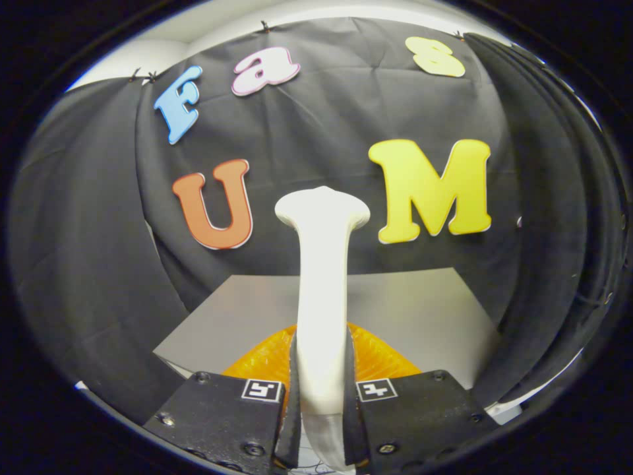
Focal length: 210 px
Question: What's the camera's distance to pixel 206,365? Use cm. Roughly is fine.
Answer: 20

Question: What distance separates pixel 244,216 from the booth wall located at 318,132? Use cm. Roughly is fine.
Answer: 32

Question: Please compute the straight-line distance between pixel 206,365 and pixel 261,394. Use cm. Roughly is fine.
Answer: 23

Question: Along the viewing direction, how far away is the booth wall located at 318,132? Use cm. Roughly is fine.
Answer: 48

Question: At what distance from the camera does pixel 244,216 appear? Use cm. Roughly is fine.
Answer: 57

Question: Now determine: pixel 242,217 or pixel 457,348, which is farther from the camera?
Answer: pixel 242,217

